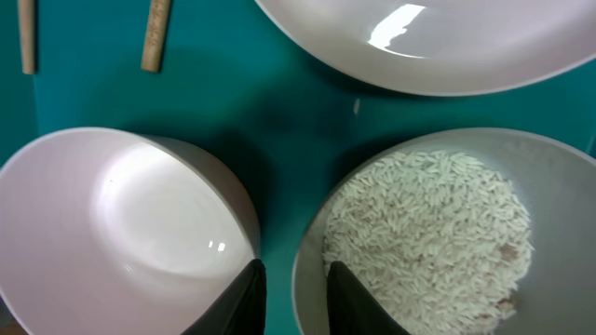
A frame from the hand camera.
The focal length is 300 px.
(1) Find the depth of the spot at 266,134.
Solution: 0.150m
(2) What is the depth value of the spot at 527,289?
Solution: 0.136m
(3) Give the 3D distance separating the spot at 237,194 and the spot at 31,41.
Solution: 0.133m
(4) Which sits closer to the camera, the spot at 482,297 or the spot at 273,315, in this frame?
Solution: The spot at 482,297
